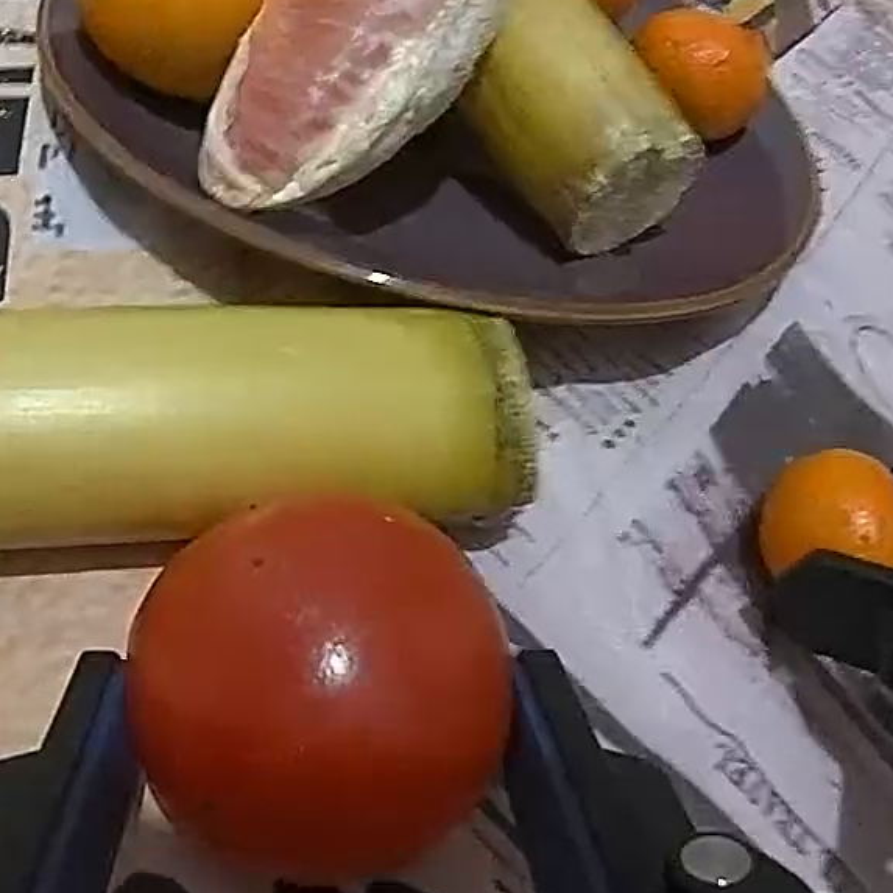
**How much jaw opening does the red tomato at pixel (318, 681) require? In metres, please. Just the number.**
0.044

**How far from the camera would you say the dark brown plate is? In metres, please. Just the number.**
0.195

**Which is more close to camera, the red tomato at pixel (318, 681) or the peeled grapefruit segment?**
red tomato

